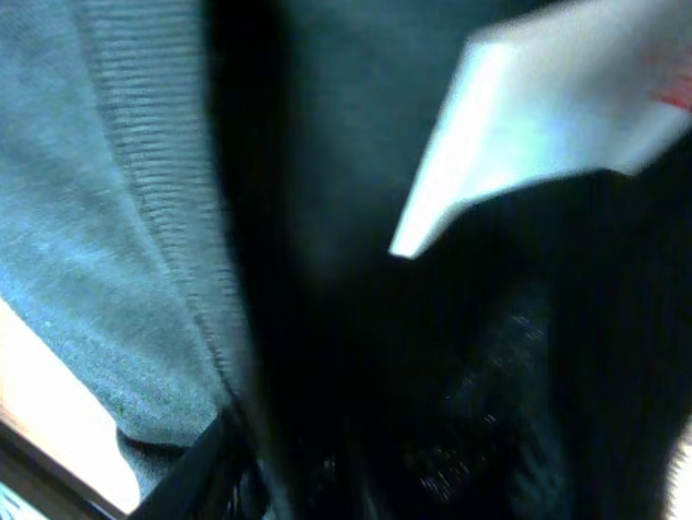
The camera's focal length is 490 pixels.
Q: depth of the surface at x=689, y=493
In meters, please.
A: Roughly 0.128 m from the viewpoint.
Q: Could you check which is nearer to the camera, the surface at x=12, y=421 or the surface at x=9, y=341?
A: I'd say the surface at x=9, y=341.
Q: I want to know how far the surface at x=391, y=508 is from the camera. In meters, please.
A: Depth: 0.060 m.
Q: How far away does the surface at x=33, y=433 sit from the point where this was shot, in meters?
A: About 0.282 m from the camera.
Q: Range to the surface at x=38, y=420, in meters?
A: 0.269 m or so.
